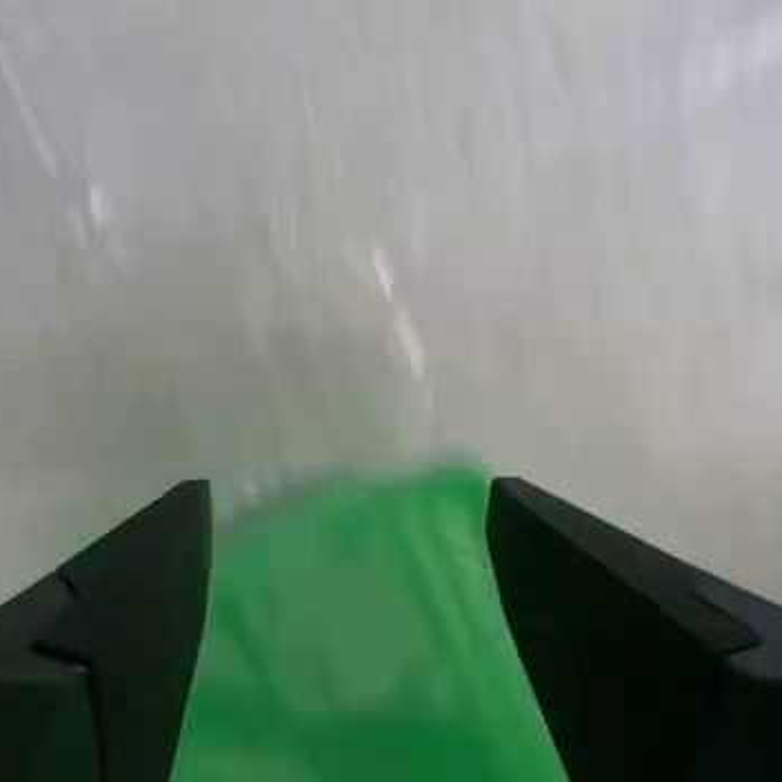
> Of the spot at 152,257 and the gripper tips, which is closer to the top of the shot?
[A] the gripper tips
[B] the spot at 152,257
[B] the spot at 152,257
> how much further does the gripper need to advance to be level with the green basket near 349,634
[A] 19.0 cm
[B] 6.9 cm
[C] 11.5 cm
[B] 6.9 cm
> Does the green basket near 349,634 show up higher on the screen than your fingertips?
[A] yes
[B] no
[B] no
